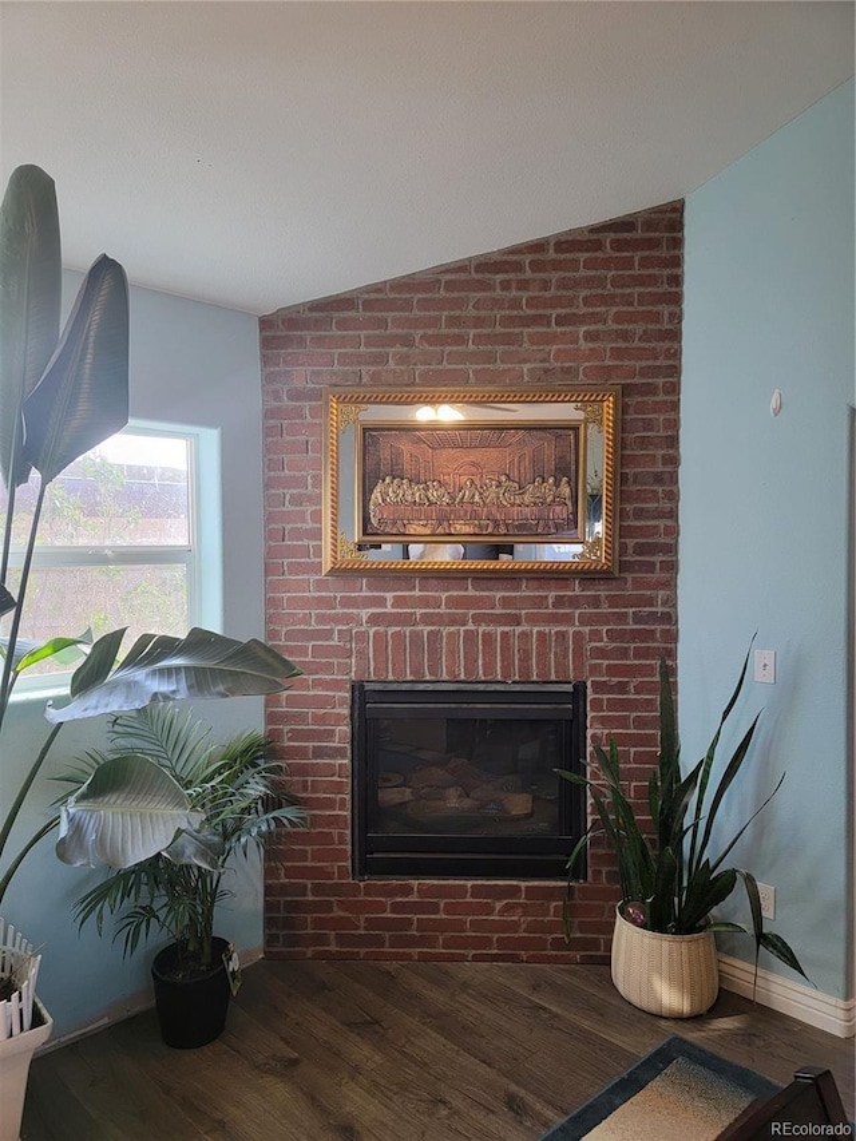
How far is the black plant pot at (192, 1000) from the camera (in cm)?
222.9
